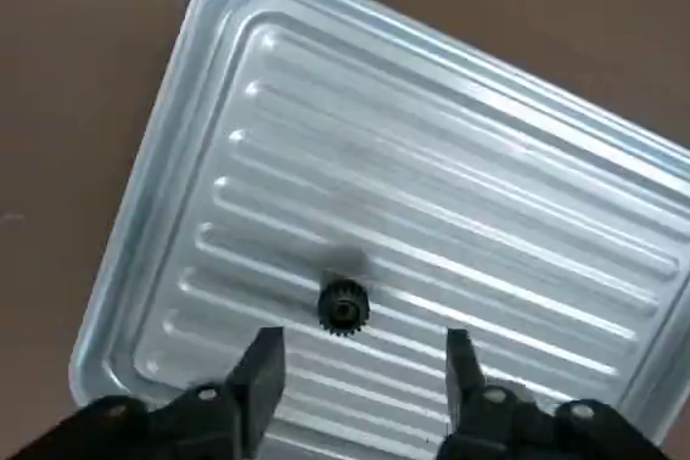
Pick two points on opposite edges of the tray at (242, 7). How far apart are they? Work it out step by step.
Actual span ≈ 26.4 cm
Edge pixels: (135, 161), (677, 412)
Span in pixels = √((677 - 135)² + (412 - 161)²) = 597 px
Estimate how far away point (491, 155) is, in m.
0.196
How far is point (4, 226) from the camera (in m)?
0.186
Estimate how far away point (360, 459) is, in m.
0.215
